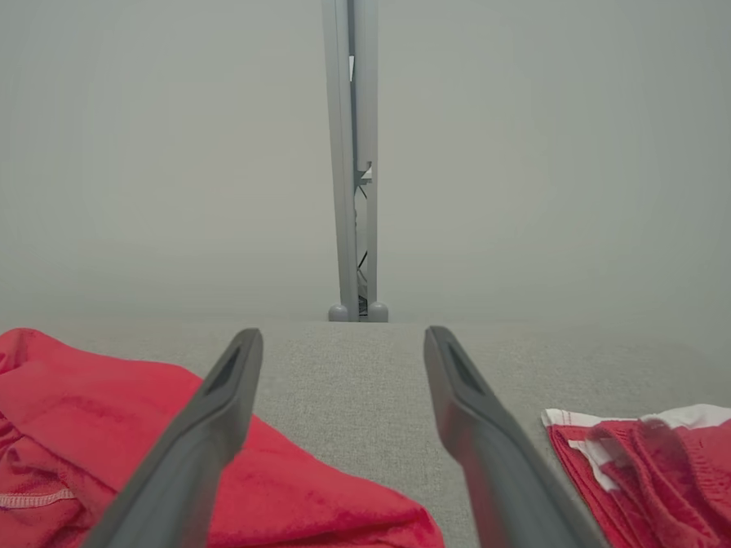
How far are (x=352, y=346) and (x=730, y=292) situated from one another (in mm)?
732

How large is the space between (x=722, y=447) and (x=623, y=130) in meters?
0.540

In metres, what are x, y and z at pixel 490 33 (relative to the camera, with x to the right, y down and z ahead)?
(0.175, -0.338, 0.599)

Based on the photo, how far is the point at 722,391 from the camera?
1.202ft

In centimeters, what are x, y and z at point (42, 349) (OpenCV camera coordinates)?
(-29.0, 6.7, 33.4)

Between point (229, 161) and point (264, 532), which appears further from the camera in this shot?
point (229, 161)

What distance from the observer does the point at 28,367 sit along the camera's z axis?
26.7 cm

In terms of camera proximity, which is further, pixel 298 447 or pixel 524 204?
pixel 524 204

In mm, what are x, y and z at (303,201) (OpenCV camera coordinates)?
(-108, -123, 698)

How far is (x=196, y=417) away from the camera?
7.1 centimetres

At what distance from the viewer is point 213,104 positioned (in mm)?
638

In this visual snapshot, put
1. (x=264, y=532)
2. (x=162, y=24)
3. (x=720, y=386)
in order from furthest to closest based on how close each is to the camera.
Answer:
1. (x=162, y=24)
2. (x=720, y=386)
3. (x=264, y=532)

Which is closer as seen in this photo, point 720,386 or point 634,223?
point 720,386

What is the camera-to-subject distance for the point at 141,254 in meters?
0.737

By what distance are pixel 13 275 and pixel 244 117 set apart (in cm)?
58.3

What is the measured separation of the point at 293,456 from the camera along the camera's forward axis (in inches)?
9.95

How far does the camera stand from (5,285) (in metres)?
0.763

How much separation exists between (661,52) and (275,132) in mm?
568

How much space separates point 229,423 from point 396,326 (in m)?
0.407

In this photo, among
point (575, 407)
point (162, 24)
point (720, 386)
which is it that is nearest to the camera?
point (575, 407)

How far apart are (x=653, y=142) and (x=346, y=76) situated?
477 mm

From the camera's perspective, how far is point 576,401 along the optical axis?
339 millimetres

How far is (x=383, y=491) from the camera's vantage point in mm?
225
